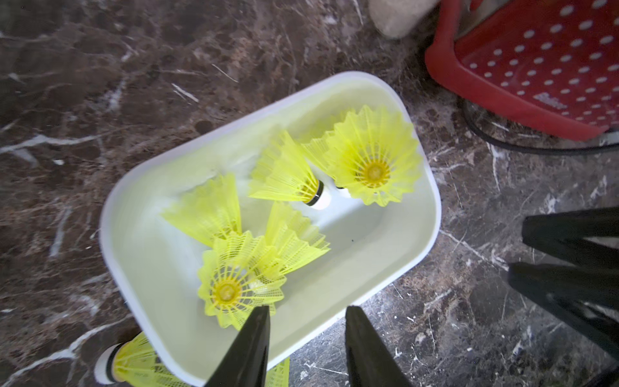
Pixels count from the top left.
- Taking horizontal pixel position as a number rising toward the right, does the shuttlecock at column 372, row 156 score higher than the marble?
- yes
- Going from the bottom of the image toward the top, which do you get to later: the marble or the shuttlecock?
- the marble
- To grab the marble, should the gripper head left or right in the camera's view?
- left
